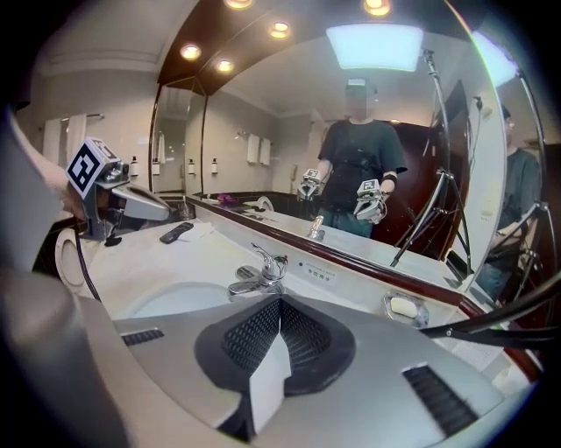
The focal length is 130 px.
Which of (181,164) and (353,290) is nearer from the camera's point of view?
(353,290)

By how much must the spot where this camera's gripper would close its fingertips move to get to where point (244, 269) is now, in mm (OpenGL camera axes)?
(-110, -83, -287)

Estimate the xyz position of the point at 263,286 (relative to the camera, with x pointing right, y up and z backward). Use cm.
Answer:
(-3.8, -12.4, -25.7)

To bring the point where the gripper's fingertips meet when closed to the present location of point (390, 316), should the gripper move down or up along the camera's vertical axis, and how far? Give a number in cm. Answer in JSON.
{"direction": "down", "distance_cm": 11.2}

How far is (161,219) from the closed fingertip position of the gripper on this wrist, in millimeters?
214

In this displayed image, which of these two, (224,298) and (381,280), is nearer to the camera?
(381,280)

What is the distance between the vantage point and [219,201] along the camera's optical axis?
51.47 inches

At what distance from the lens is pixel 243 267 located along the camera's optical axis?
16.02 inches

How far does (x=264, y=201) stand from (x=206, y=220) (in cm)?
110.1

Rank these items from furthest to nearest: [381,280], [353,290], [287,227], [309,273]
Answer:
1. [287,227]
2. [309,273]
3. [353,290]
4. [381,280]

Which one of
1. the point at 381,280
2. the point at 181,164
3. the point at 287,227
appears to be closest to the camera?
the point at 381,280

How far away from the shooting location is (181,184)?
1155 mm

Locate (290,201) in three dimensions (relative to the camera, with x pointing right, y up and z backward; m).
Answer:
(0.139, 0.390, -2.032)

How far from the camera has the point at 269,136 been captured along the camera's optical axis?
172.8 centimetres

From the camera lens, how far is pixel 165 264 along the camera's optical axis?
35.2 centimetres

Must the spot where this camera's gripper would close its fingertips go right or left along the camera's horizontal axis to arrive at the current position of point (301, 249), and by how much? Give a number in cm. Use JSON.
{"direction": "right", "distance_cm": 5.9}

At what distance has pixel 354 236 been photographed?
0.766 metres

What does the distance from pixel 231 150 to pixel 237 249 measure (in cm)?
141.0

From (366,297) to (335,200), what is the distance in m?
0.700

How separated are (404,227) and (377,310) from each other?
1.231 metres

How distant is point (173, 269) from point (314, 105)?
230.2cm

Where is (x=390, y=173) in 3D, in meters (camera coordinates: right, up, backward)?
(0.627, 0.306, -0.605)

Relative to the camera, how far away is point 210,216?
0.657 m

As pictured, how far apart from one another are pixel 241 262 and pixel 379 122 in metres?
1.041

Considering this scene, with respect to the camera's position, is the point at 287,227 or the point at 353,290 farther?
the point at 287,227

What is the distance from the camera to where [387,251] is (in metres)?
0.582

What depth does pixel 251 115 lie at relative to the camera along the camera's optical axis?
4.660 feet
